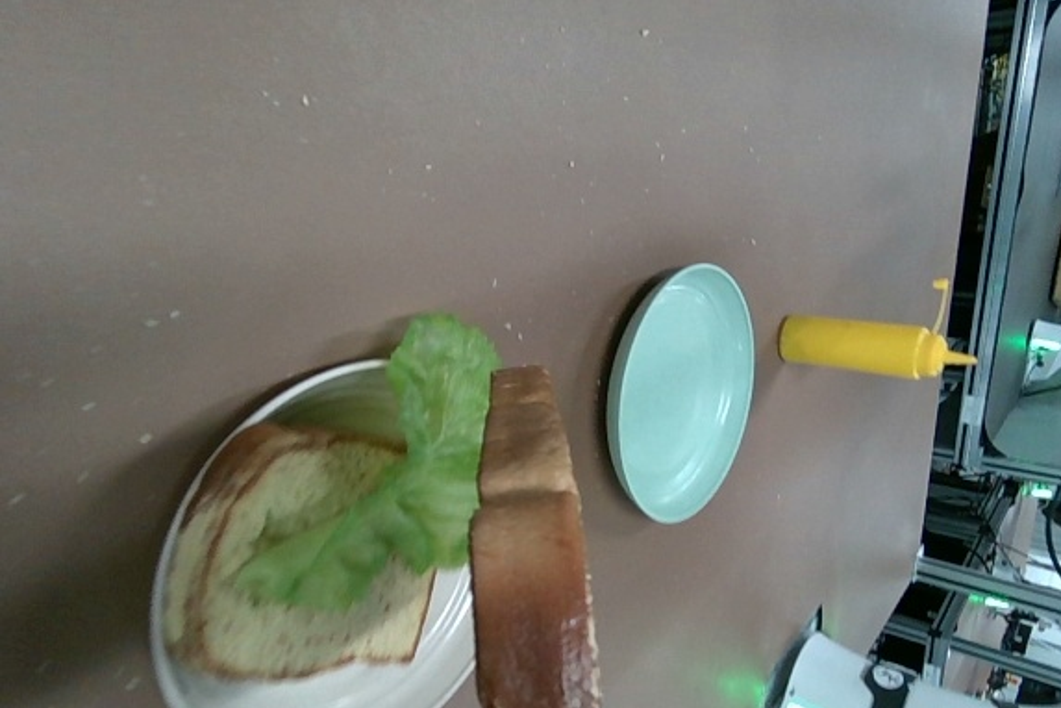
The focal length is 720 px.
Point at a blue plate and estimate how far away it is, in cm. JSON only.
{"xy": [680, 380], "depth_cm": 59.4}
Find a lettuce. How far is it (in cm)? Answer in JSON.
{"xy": [413, 516], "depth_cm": 34.7}
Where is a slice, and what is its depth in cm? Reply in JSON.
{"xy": [278, 479], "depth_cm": 29.7}
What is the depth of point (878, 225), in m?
0.96
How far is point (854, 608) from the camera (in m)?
1.24
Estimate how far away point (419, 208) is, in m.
0.36
